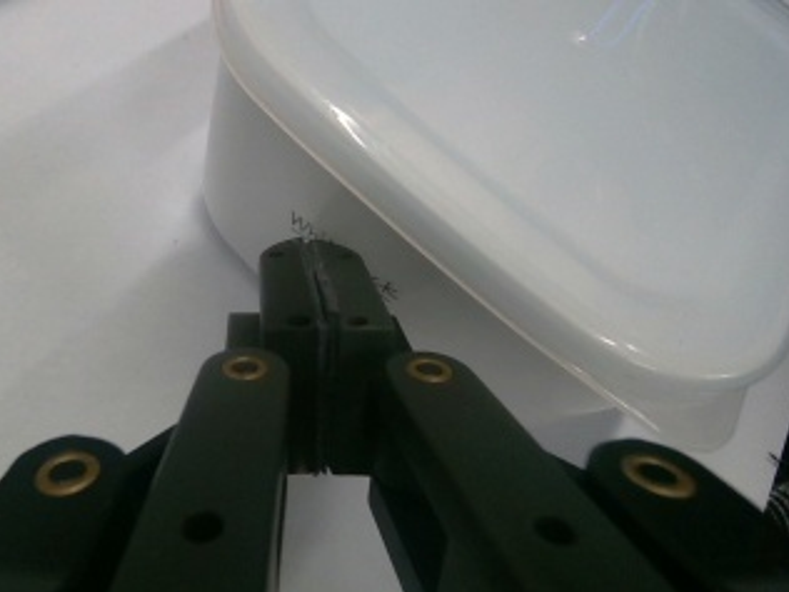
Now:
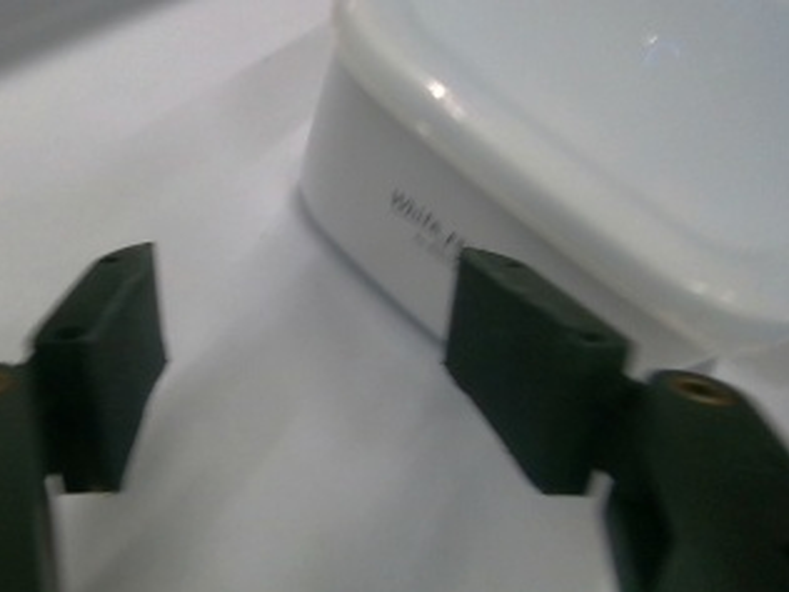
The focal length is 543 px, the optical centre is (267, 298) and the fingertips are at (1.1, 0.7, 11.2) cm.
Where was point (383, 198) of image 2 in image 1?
[283, 218]
